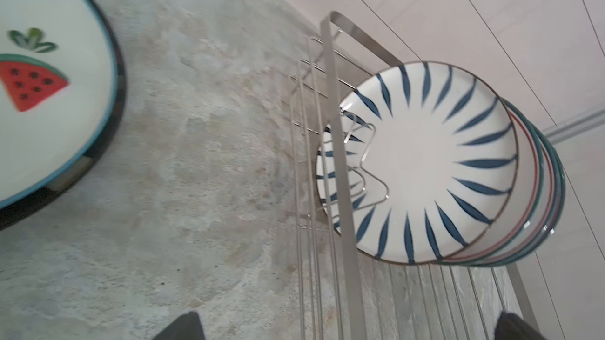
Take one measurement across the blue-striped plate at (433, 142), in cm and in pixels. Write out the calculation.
Actual size ≈ 19.1 cm
Edge pixels: (421, 62), (445, 256)
Apparent size = √((445 − 421)² + (256 − 62)²) = 195 px
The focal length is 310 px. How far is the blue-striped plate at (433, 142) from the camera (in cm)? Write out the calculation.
Depth = focal length × actual size / apparent size = 310 × 19.1 / 195 = 30.4 cm
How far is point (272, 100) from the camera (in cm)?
36.8
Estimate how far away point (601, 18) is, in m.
0.548
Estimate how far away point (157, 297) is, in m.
0.213
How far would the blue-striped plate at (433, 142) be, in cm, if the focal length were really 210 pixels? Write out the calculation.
Depth = focal length × actual size / apparent size = 210 × 19.1 / 195 = 20.6 cm
